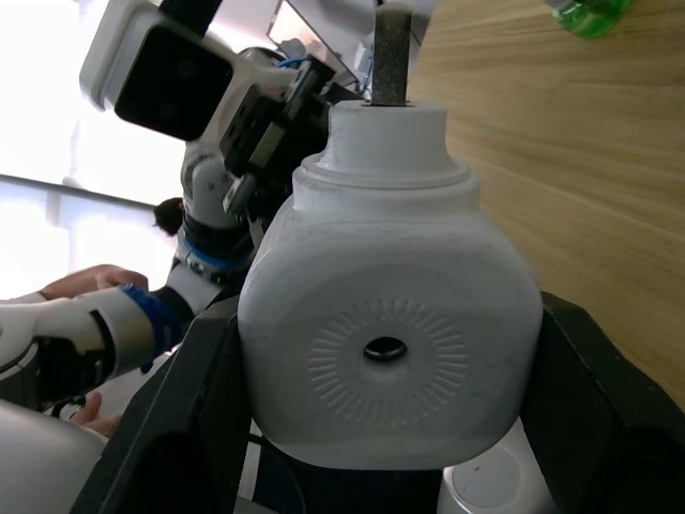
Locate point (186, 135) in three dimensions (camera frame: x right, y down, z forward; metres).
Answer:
(-0.065, -0.050, 0.173)

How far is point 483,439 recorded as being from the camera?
8.6cm

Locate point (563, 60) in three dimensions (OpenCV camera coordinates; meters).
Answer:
(0.177, -0.157, 0.330)

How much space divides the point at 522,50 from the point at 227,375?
41.8cm

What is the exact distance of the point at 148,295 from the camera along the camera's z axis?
333mm

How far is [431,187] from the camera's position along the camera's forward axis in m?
0.075

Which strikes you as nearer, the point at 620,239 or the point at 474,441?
the point at 474,441

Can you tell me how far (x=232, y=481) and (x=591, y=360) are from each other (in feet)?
0.204

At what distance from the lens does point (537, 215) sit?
1.077 ft

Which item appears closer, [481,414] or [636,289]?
[481,414]

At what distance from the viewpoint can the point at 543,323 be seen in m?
0.080

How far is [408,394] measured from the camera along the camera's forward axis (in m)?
0.082

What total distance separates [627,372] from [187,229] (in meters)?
0.290

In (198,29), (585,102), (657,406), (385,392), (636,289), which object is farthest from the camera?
(585,102)

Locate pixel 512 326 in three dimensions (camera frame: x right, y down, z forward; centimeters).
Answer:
(3.0, 1.3, 7.5)

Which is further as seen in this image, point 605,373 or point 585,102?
point 585,102

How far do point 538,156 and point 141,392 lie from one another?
13.76 inches

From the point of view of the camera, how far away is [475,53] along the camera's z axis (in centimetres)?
45.8

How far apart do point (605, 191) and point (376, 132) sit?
0.267m

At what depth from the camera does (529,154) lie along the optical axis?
1.146ft

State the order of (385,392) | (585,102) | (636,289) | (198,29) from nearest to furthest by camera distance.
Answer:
(385,392)
(198,29)
(636,289)
(585,102)

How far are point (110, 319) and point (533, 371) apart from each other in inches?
11.80

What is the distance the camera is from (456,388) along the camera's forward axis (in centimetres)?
8.1
